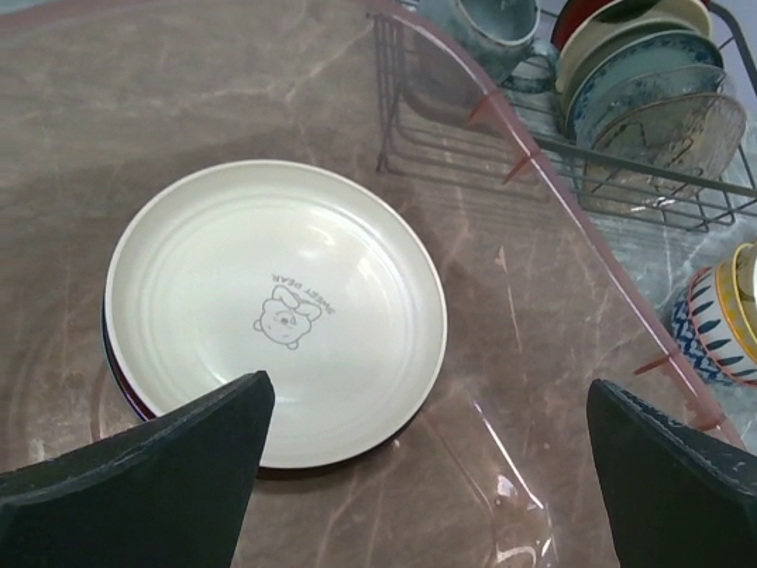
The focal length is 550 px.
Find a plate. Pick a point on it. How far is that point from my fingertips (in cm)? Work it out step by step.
Where the fingertips would meet: at (427, 390), depth ≈ 14.9 cm
Plate: at (274, 265), depth ≈ 35.6 cm
Forward = object depth - fingertip depth = 35.6 - 14.9 = 20.7 cm
Right of the fingertips ≈ -10.7 cm
Down from the fingertips ≈ -5.6 cm
Straight-line distance = √(forward² + right² + down²) = √(20.7² + (-10.7)² + (-5.6)²) = 24.0 cm
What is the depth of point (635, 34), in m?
0.483
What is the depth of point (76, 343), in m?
0.319
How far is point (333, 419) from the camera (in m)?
0.329
